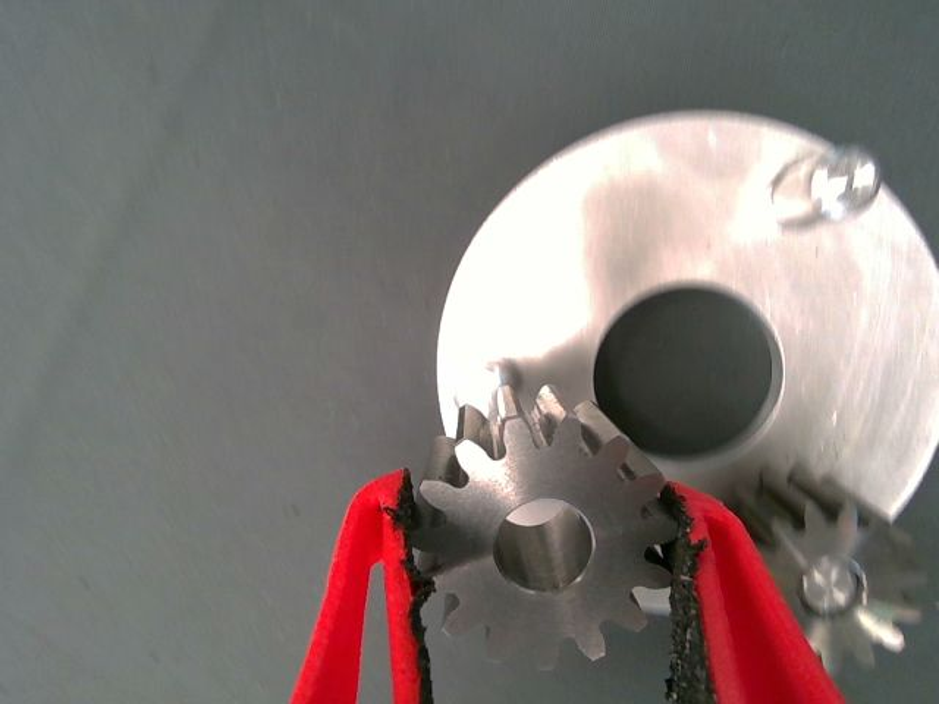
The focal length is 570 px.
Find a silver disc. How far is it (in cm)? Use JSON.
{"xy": [660, 204], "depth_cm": 14.6}
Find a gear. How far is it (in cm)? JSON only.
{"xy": [572, 568], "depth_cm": 8.7}
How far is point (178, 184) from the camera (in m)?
0.166
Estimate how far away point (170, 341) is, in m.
0.172
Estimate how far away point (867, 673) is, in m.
0.166
